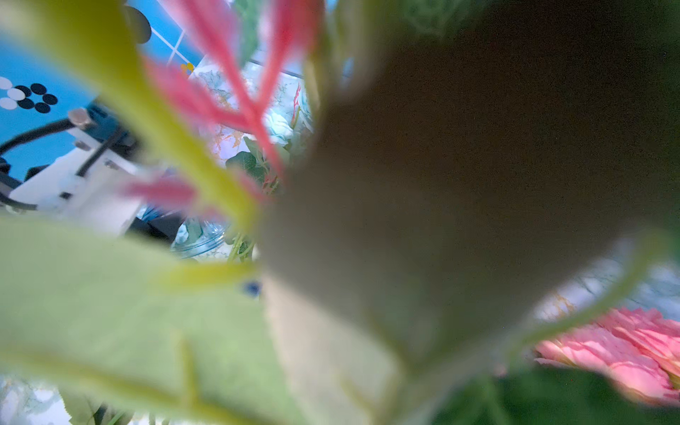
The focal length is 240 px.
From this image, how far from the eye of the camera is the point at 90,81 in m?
0.063

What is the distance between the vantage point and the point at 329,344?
78 mm

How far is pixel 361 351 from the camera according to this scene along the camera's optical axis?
7.6cm

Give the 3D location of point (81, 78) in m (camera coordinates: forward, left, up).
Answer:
(0.061, 0.070, 0.031)

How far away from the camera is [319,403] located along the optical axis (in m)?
0.063

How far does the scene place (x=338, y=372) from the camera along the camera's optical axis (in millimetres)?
73

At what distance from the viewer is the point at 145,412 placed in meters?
0.079

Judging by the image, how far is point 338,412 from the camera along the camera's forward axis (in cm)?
6.5

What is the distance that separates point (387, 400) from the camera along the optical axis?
0.231ft

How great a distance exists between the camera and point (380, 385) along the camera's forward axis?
0.072 metres
